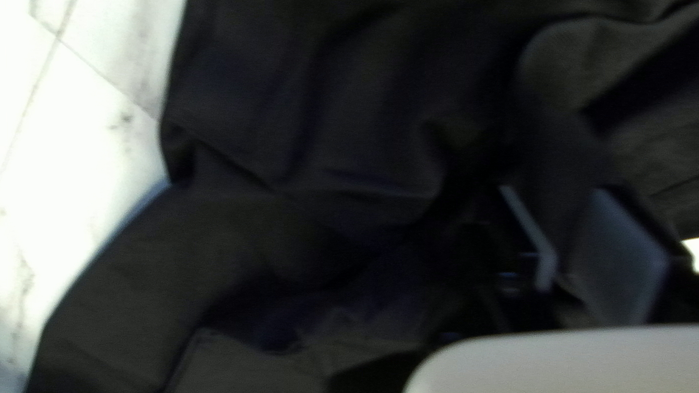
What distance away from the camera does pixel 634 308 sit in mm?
125

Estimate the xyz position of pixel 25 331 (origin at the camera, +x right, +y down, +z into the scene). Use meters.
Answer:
(-0.241, 0.101, 0.378)

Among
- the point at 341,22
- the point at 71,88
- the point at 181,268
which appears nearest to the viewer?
the point at 341,22

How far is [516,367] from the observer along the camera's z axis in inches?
2.99

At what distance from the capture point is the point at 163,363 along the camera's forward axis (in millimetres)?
328

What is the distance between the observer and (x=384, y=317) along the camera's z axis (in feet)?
0.77

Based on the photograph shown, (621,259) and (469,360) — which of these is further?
(621,259)

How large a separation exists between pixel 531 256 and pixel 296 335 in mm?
164

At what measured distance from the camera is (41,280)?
0.34m

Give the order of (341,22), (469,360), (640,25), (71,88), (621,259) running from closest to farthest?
(469,360) < (621,259) < (640,25) < (341,22) < (71,88)

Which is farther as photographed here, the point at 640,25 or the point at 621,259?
the point at 640,25

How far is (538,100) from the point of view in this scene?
166 mm

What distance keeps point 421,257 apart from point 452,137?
6.4 cm

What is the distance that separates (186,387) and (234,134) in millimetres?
187

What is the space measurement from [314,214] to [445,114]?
0.230 feet

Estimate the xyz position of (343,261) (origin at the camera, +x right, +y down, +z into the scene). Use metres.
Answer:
(-0.003, 0.031, 0.246)

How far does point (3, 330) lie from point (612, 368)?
0.44m

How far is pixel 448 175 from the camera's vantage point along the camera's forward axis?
198 millimetres

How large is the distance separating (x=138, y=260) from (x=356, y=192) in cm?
14.7

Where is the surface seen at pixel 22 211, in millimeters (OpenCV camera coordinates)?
(-192, 9, 302)

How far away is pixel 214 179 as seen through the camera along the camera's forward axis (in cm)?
21.7

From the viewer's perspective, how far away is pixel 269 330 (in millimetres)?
268

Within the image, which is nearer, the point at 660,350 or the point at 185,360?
the point at 660,350
